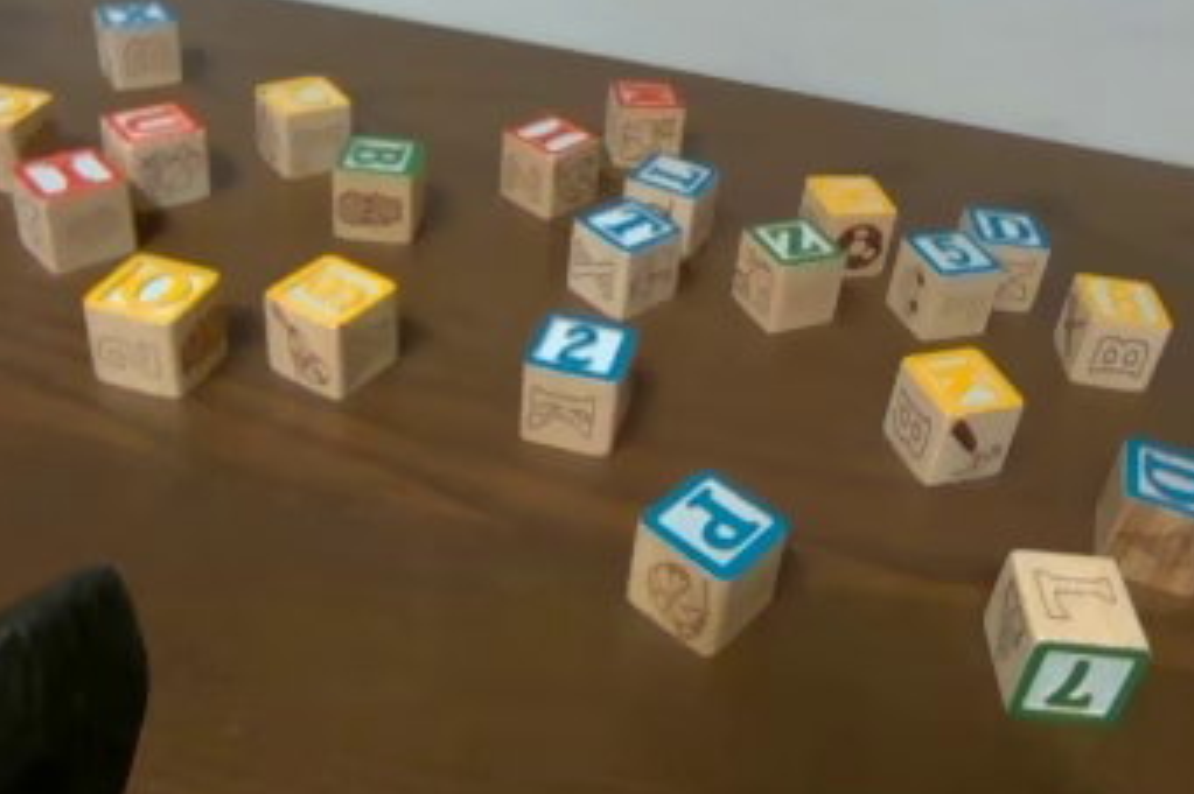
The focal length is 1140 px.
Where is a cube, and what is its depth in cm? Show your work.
Location: (961, 403)
Edge pixels: (886, 424), (1021, 407)
Size in the image = √((1021 − 886)² + (424 − 407)²) = 136 px
Actual size ≈ 4.4 cm
Depth = focal length × actual size / size in the image = 1140 × 4.4 / 136 = 36.9 cm
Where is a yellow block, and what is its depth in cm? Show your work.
Location: (159, 288)
Edge pixels: (108, 279), (203, 300)
Size in the image = √((203 − 108)² + (300 − 279)²) = 97 px
Actual size ≈ 3.0 cm
Depth = focal length × actual size / size in the image = 1140 × 3.0 / 97 = 35.3 cm
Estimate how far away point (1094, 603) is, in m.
0.295
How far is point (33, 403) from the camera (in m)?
0.342
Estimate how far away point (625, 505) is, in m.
0.344
